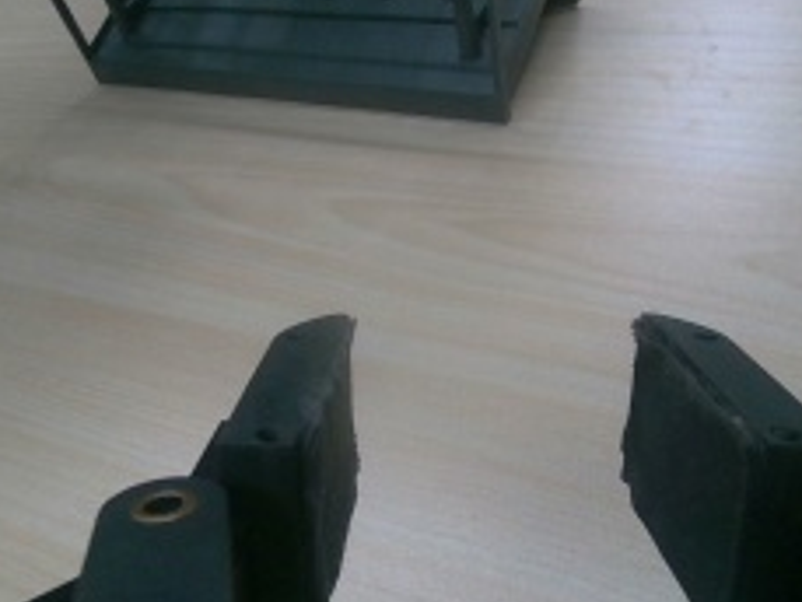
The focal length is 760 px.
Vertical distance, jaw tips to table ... 0.09 metres.
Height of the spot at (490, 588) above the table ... 0.00 metres.
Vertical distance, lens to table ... 0.18 metres.
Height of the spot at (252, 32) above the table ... 0.02 metres.
